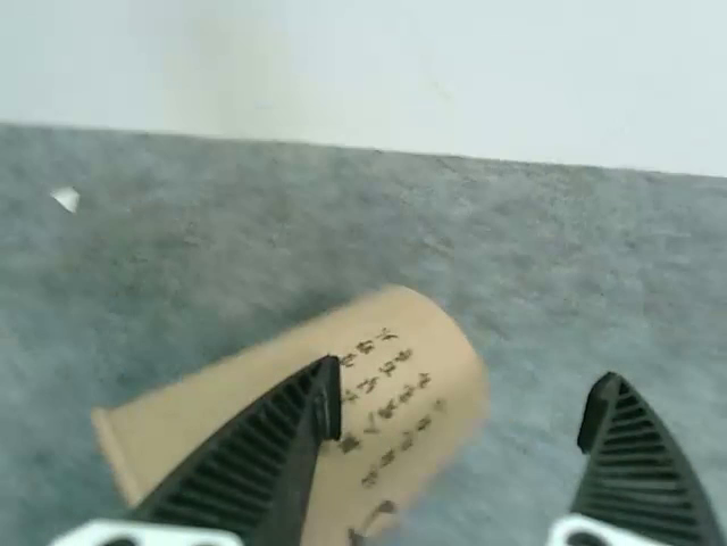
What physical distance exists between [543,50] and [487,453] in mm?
182

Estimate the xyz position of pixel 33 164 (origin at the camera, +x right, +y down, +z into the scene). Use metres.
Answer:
(-0.129, -0.041, 0.193)

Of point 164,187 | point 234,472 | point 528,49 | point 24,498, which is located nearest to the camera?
point 234,472

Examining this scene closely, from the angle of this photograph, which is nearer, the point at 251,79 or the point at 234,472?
the point at 234,472

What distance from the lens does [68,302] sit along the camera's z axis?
174 millimetres

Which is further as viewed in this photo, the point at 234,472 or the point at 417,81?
the point at 417,81

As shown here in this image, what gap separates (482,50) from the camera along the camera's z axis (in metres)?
0.236

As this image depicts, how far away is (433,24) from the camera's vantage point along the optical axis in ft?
0.755

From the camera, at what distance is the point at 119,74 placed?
210 millimetres

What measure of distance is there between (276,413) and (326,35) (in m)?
0.181

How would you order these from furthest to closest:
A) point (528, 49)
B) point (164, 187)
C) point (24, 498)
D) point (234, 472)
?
point (528, 49)
point (164, 187)
point (24, 498)
point (234, 472)

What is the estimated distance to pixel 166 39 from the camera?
21.8cm

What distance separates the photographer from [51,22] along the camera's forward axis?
213 mm

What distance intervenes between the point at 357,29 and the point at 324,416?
7.03 inches

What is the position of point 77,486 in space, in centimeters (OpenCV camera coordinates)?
(-8.8, 6.3, 15.2)

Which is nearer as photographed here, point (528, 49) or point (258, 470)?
point (258, 470)

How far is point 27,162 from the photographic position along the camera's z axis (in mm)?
192

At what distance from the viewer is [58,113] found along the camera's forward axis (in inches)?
7.97

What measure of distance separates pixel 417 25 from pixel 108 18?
132 mm

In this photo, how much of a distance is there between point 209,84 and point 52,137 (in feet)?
0.209

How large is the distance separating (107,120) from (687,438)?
0.812ft

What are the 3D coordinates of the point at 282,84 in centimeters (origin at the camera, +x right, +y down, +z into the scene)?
(-4.1, -8.1, 22.1)

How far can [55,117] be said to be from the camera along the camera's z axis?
202 millimetres
